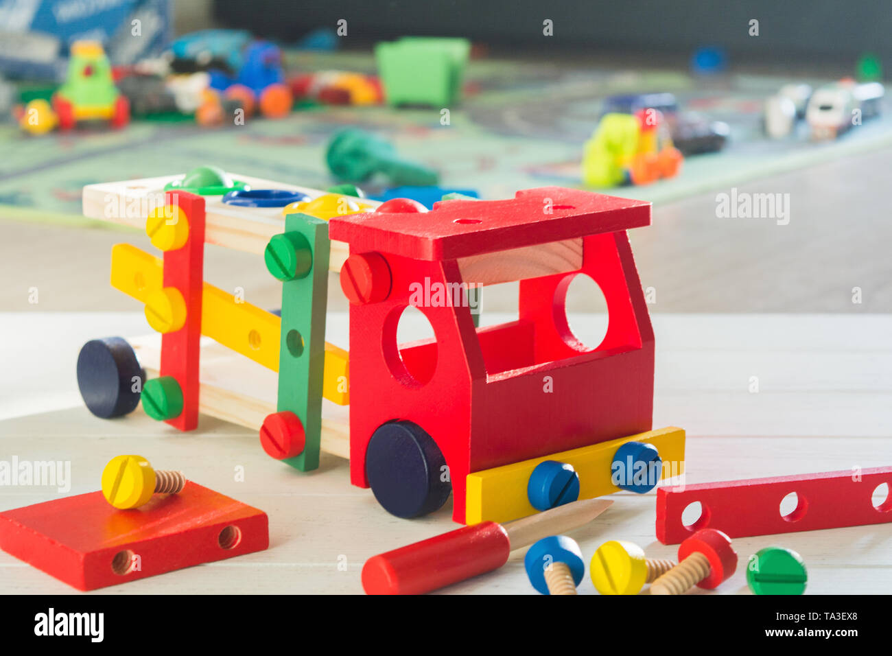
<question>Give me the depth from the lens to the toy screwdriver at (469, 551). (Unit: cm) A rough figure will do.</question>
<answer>55cm</answer>
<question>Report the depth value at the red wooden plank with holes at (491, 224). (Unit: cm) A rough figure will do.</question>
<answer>59cm</answer>
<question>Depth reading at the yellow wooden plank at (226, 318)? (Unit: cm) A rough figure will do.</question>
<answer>68cm</answer>
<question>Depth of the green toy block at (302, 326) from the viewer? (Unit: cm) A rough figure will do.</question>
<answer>64cm</answer>
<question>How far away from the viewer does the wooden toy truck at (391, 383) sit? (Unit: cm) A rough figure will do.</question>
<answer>61cm</answer>
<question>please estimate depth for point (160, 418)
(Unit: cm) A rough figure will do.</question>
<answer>69cm</answer>
